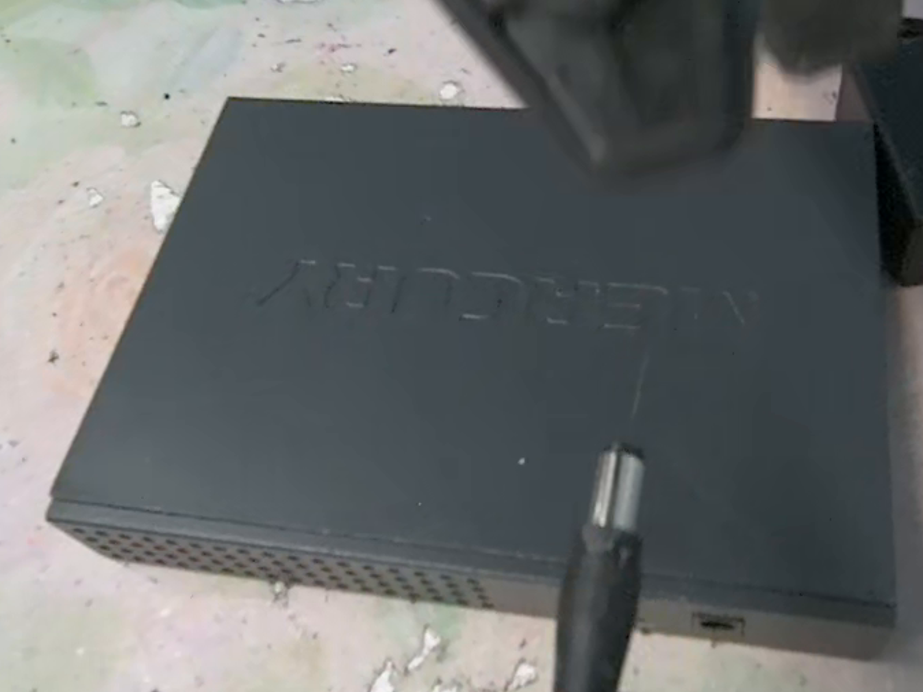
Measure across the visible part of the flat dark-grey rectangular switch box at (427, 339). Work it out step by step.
Physical size ≈ 16.0 cm
Edges: (134, 304), (899, 396)
Size in pixels = sqrt((899 - 134)^2 + (396 - 304)^2) = 771 px
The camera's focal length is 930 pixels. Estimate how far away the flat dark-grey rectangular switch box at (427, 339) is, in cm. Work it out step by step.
Distance = focal length * physical size / size in pixels = 930 * 16.0 / 771 = 19.3 cm
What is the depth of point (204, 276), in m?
0.206
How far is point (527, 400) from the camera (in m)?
0.181
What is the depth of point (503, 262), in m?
0.200
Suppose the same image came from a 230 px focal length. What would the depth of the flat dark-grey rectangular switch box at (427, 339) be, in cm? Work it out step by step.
Distance = focal length * physical size / size in pixels = 230 * 16.0 / 771 = 4.8 cm
